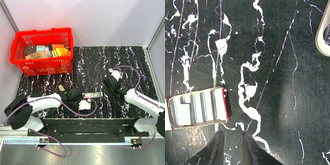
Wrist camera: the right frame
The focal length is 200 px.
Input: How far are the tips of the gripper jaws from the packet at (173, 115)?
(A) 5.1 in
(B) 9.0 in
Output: A
